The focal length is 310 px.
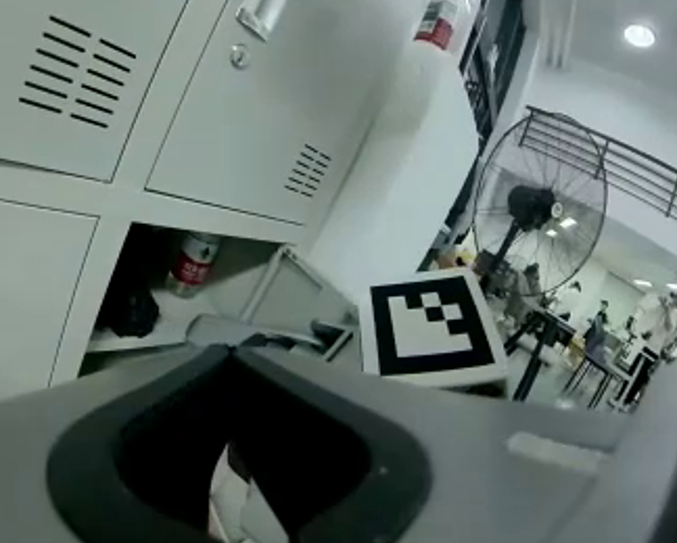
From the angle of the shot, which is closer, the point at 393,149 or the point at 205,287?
the point at 393,149

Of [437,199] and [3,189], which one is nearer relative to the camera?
[3,189]

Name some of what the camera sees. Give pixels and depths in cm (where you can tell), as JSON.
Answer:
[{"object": "fan", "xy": [523, 209]}, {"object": "bottle", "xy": [193, 262], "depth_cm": 50.2}]

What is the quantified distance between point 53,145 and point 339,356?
0.219 m

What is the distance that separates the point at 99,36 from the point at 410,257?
755mm

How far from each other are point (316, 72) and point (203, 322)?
27.8 cm

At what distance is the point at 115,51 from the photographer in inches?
5.29

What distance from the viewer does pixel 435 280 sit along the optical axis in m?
0.175

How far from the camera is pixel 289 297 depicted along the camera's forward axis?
16.92 inches

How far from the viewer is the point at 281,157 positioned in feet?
1.074

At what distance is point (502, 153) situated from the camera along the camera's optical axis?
4939mm

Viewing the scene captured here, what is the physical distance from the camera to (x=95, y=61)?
0.127 m

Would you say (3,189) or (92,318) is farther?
(92,318)

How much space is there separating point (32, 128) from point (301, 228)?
35.1 cm

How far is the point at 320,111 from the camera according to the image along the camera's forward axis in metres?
0.338

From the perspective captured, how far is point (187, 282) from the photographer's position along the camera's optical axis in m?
0.517

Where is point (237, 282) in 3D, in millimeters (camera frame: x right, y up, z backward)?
(-174, -24, -541)

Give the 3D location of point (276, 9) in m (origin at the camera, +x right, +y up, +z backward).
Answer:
(-0.038, 0.227, -0.215)
